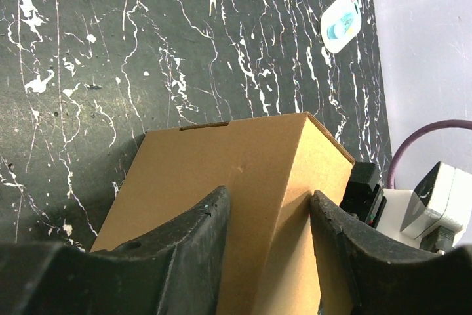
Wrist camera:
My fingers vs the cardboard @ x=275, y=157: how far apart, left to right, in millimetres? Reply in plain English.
Should be 3 mm right.

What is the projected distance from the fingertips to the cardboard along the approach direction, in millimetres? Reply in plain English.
About 8 mm, forward only.

